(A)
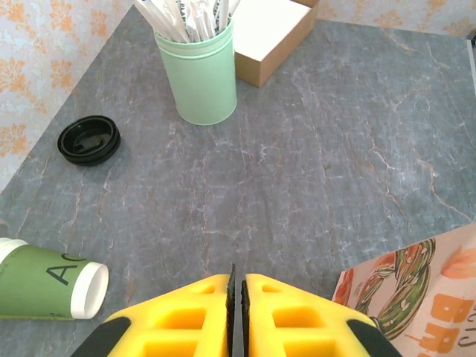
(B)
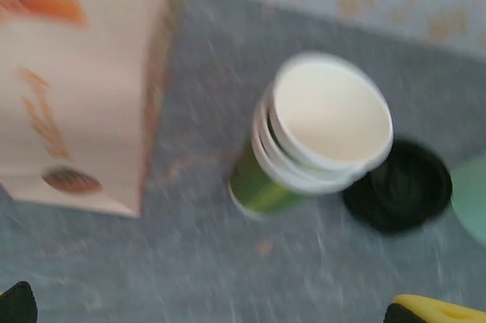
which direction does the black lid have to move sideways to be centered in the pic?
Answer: left
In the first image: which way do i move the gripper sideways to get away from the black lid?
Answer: right
